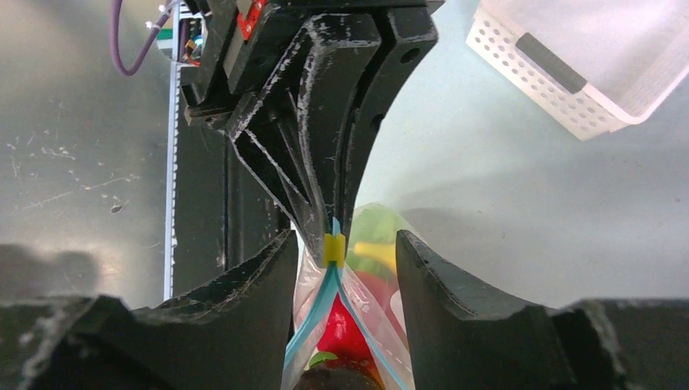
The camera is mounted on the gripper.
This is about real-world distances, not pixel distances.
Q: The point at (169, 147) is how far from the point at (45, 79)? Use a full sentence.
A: Going straight from the point at (45, 79) to the point at (169, 147) covers 187 mm.
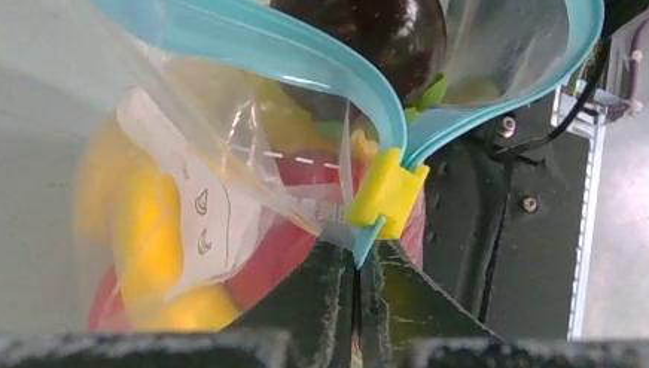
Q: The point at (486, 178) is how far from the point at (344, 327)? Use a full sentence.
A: Going straight from the point at (344, 327) to the point at (486, 178) covers 358 mm.
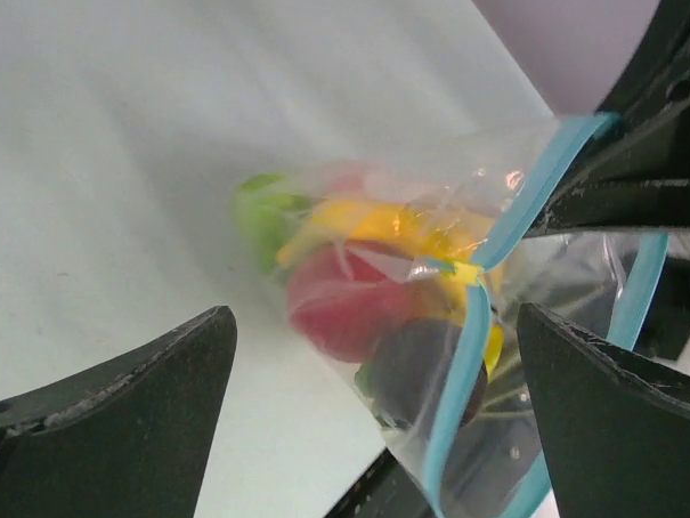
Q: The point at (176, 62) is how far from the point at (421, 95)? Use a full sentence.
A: Going straight from the point at (421, 95) to the point at (176, 62) covers 246 mm.
